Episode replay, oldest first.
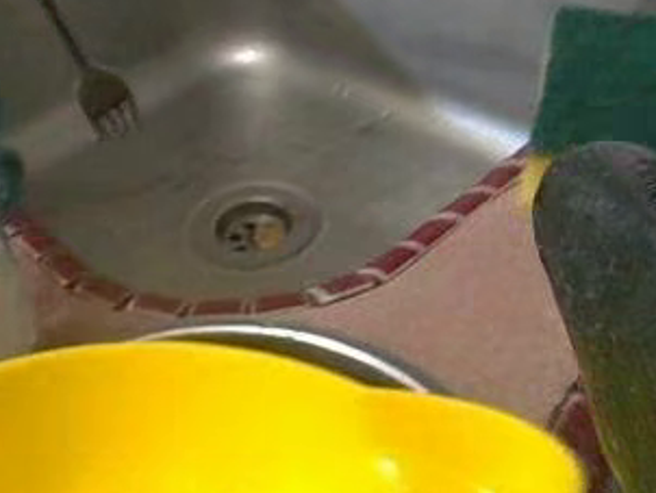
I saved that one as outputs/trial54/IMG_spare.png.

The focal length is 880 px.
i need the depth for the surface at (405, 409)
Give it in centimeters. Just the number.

18.0

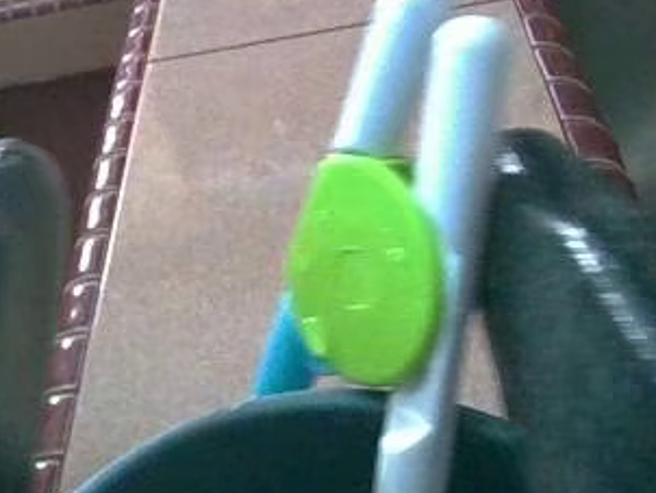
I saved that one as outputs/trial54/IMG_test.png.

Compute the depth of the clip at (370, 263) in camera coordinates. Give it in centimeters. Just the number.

9.7

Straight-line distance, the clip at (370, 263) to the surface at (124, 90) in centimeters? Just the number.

24.8

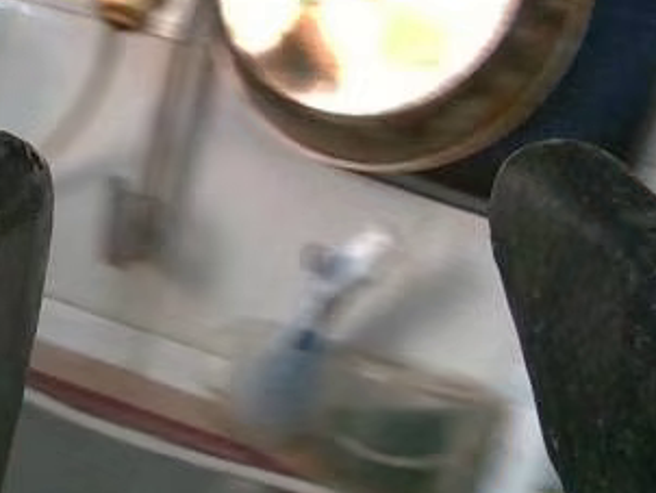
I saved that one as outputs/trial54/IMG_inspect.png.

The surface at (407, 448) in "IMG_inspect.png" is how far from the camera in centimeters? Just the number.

59.4

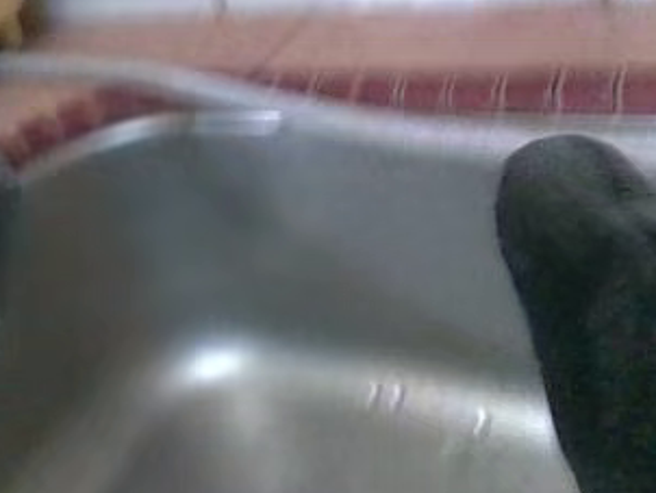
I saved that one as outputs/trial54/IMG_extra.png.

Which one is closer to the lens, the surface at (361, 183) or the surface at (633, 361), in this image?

surface at (633, 361)

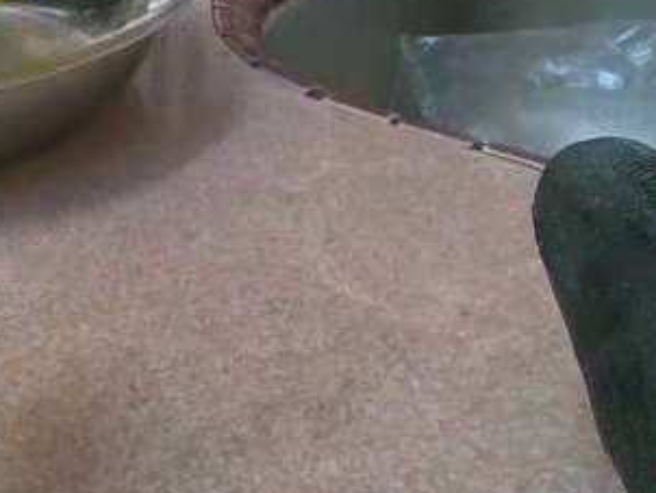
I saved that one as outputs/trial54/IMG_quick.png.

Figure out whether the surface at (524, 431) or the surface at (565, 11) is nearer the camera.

surface at (524, 431)

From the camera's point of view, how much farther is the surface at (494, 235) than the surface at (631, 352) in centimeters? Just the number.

8.5

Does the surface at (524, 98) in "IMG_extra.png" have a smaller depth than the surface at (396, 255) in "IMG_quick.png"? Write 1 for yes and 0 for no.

0

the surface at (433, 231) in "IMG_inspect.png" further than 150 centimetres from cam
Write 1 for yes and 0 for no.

0

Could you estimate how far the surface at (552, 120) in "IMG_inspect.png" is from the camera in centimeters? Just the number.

62.4

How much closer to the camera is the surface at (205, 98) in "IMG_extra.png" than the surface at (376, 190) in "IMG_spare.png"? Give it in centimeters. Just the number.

20.6

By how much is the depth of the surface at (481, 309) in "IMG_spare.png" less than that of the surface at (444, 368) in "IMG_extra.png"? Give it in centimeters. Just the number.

12.0

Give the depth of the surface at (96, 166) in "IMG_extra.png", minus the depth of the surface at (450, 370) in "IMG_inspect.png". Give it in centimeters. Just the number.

-32.1

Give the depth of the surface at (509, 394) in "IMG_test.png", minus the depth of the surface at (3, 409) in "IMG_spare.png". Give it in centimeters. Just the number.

-8.5

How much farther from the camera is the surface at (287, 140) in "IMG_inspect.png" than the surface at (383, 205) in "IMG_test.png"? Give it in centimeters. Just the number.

58.6

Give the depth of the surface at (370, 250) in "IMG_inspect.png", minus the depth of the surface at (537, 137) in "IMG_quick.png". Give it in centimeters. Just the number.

19.0

